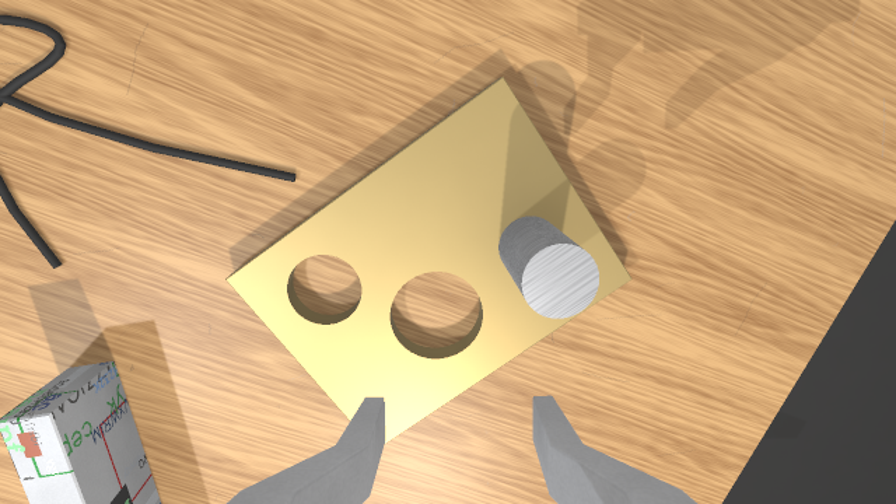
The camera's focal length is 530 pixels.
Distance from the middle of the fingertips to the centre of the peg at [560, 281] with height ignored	5 centimeters
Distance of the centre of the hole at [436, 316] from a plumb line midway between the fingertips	2 centimeters
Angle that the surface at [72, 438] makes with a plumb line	0 deg
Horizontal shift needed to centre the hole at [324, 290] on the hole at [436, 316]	6 centimeters
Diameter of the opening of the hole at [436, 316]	5 centimeters
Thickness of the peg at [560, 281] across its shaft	3 centimeters
